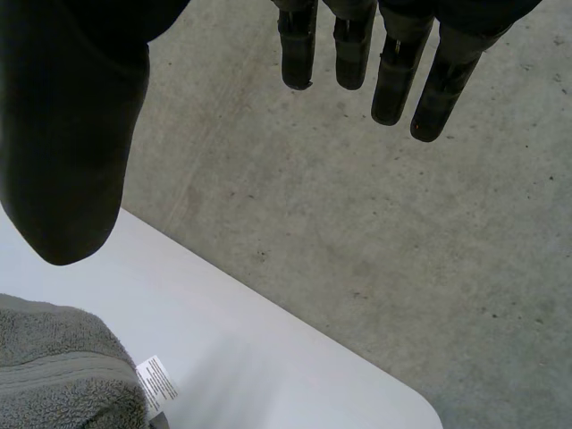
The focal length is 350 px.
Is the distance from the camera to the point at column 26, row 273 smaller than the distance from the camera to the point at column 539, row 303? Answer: Yep
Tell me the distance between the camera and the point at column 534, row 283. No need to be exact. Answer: 0.62 m
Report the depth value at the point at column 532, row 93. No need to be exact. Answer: 0.58 m
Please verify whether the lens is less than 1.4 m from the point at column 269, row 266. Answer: Yep
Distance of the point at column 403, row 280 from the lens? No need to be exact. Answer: 0.67 m
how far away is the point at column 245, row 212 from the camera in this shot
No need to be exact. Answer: 0.71 m
